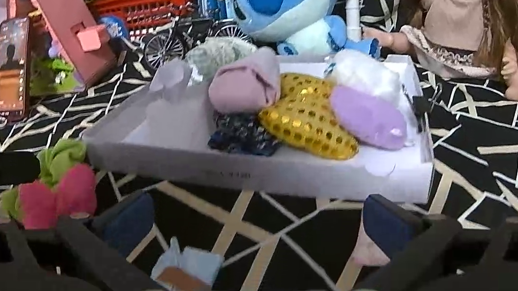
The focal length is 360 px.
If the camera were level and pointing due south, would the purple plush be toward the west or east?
West
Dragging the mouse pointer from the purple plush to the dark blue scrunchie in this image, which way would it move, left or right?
Left
